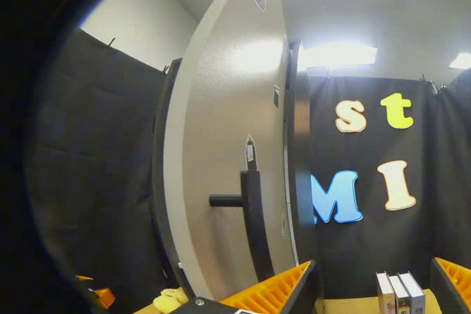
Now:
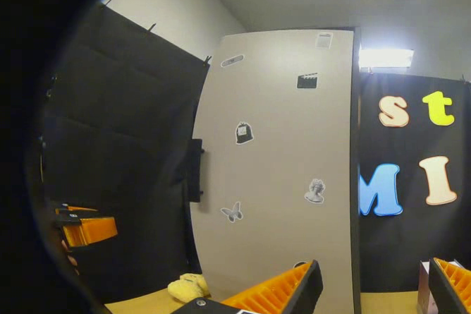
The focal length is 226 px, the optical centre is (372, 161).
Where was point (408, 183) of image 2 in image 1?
[367, 189]
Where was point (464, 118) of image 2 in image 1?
[423, 120]
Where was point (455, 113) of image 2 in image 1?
[414, 116]
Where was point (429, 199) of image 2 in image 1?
[389, 204]
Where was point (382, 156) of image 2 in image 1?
[339, 163]
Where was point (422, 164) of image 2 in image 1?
[380, 169]
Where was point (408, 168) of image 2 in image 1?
[366, 174]
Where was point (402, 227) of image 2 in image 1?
[362, 233]
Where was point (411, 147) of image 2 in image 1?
[369, 152]
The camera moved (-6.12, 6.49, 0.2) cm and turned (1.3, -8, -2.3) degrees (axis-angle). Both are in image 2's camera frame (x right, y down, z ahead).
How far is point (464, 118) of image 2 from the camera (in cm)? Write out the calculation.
Same point in image 1: (423, 120)
Lens distortion: too large to triangulate
Estimated depth ≈ 133.1 cm
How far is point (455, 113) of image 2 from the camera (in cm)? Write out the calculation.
Same point in image 1: (414, 116)
Lens distortion: too large to triangulate
Estimated depth ≈ 133.9 cm
